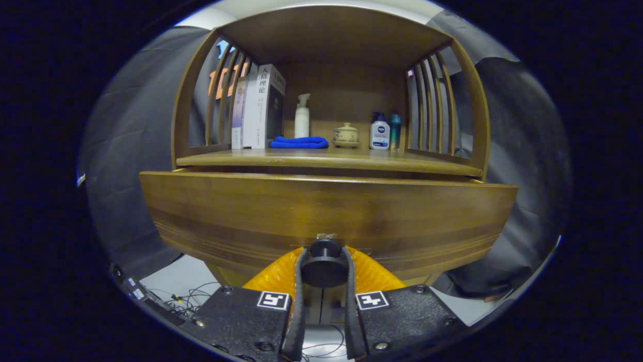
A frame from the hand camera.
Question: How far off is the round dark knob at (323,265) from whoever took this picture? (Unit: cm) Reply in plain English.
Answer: The round dark knob at (323,265) is at a depth of 10.2 cm.

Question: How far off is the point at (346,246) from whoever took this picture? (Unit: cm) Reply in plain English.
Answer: The point at (346,246) is at a depth of 14.3 cm.

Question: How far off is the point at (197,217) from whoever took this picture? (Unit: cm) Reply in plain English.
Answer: The point at (197,217) is at a depth of 14.4 cm.

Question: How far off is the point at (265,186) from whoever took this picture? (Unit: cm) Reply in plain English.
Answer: The point at (265,186) is at a depth of 13.3 cm.

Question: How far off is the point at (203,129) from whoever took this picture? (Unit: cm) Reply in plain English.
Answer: The point at (203,129) is at a depth of 73.1 cm.

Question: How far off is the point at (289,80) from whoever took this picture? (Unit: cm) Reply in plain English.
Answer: The point at (289,80) is at a depth of 47.3 cm.

